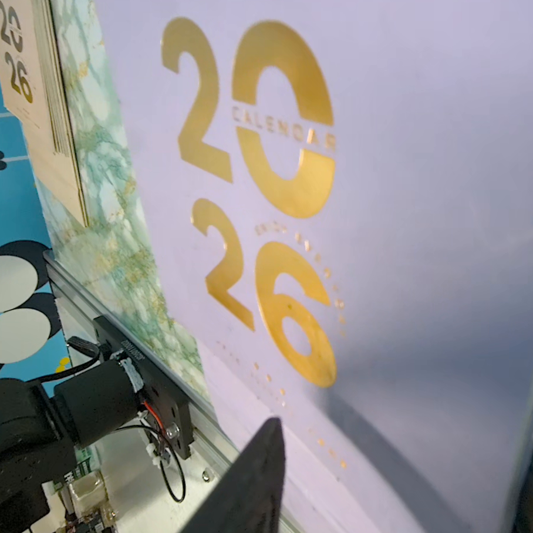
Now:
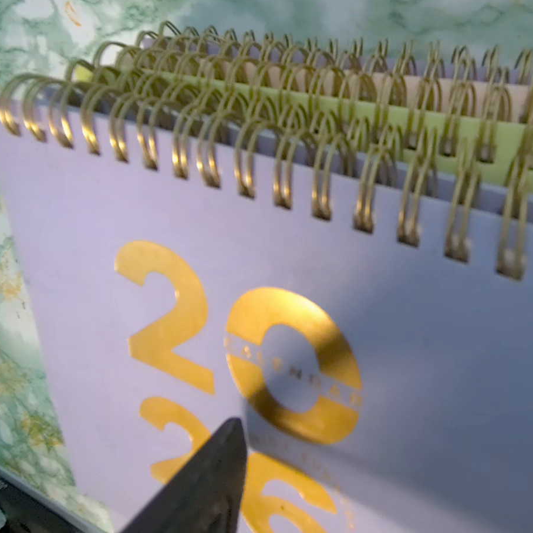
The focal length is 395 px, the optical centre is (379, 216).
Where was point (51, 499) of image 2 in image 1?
[173, 372]
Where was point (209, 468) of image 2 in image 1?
on the gripper
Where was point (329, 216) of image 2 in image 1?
moved
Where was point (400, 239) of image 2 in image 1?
moved
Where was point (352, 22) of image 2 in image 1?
out of view
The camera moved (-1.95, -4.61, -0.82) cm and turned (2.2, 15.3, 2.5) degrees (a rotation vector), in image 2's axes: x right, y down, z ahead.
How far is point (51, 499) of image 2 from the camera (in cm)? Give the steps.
In image 1: (173, 372)
Lens distortion: small, but non-square pixels can throw off triangulation
Depth ≈ 30.0 cm
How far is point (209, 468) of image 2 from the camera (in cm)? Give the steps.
In image 1: it moves with the camera, so can't triangulate
Depth ≈ 7.8 cm
